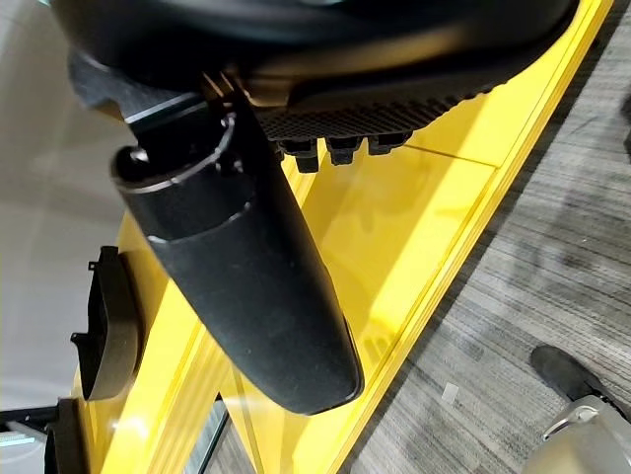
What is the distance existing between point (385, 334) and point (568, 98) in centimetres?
59.0

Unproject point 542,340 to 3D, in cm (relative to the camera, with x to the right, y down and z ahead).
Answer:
(42.8, 18.0, 55.8)

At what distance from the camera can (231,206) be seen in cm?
6.1

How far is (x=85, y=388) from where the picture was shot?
41.8cm

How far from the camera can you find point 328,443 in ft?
2.06

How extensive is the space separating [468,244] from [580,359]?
0.903 ft

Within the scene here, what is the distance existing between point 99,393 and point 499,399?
0.68 m

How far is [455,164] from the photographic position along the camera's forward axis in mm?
539

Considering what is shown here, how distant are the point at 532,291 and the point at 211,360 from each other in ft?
1.95

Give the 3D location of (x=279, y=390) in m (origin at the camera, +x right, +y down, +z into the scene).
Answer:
(-0.010, 0.044, 0.090)

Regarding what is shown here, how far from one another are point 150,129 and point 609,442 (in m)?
0.42

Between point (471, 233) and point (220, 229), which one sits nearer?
point (220, 229)

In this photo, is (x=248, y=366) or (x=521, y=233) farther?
(x=521, y=233)

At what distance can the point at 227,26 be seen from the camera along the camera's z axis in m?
0.05

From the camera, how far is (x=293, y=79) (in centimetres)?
5.8

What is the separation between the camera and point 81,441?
1.772 feet

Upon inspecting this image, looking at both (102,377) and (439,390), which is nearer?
(102,377)

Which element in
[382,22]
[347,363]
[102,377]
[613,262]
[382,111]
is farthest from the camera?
[613,262]

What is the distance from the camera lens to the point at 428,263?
543mm

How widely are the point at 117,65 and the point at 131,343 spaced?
0.41m

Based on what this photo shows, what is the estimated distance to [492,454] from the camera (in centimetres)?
58.6

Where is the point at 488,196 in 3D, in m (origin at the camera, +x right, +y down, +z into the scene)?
(0.291, -0.079, 0.499)

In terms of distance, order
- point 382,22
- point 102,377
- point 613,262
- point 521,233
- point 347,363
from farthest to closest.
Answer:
point 521,233, point 613,262, point 102,377, point 347,363, point 382,22
